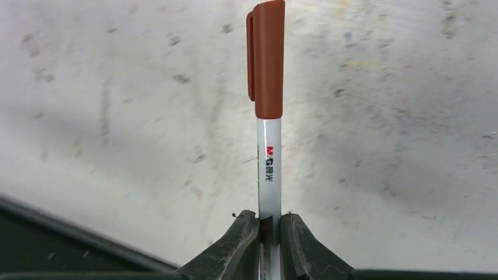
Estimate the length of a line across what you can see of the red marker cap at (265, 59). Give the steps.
Actual size ~ 1.4 cm
Opposite edges: (247, 59), (283, 59)
Size in pixels = 283 - 247 = 36 px
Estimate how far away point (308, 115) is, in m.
0.20
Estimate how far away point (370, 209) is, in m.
0.21
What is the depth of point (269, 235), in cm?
13.7
